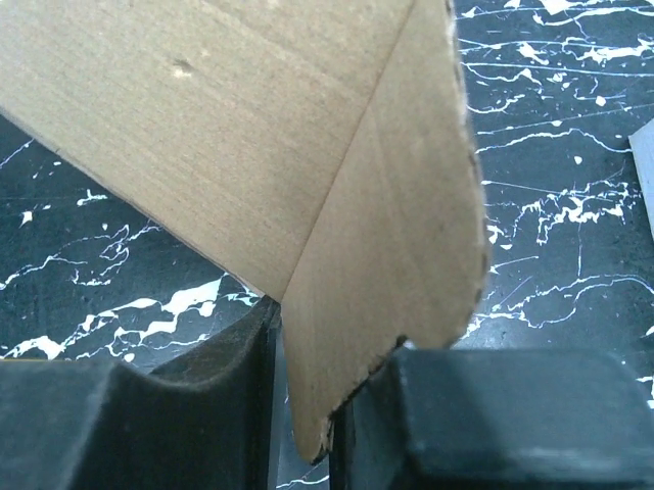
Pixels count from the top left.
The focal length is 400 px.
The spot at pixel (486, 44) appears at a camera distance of 26.3 centimetres.
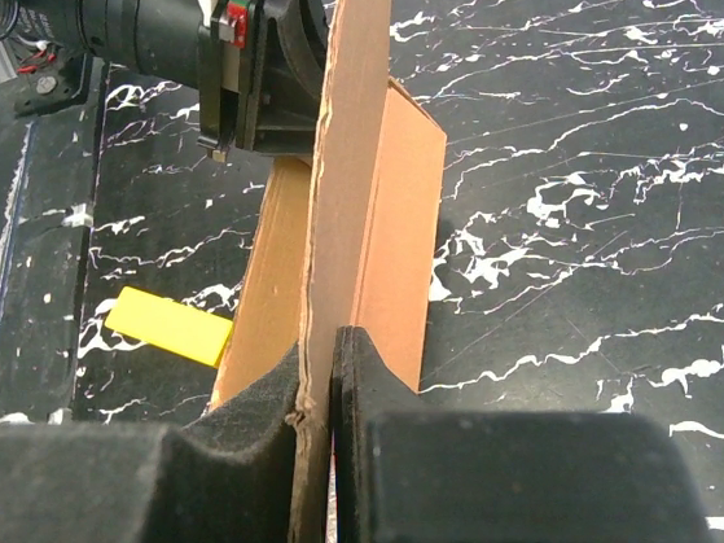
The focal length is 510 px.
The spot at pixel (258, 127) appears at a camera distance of 27.2 centimetres.
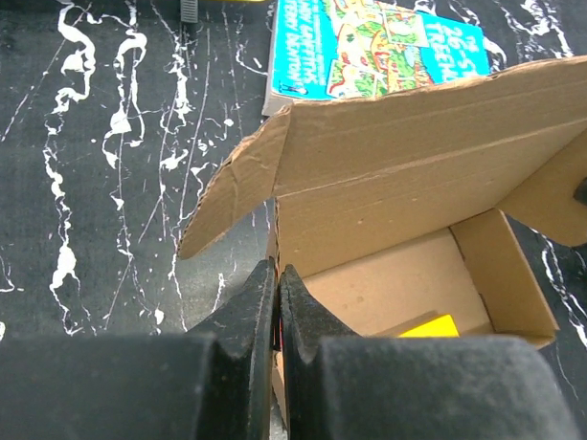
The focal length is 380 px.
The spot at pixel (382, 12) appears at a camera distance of 33.9 centimetres.
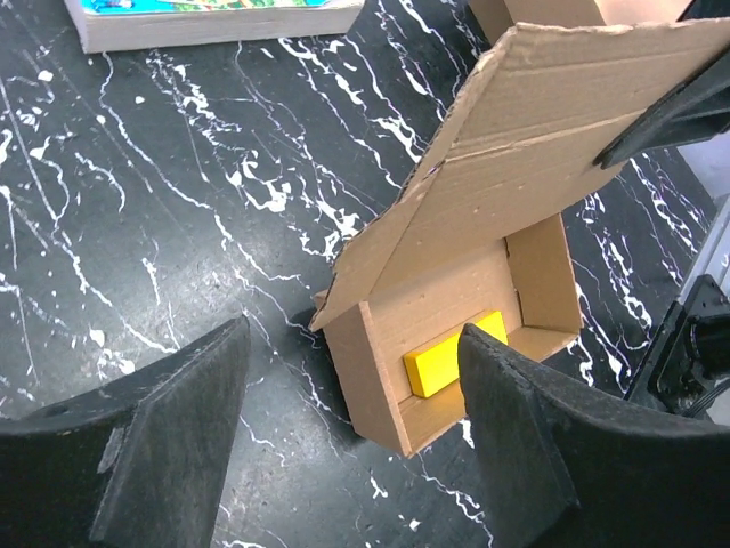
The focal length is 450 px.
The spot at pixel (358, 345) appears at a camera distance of 23.8 centimetres.
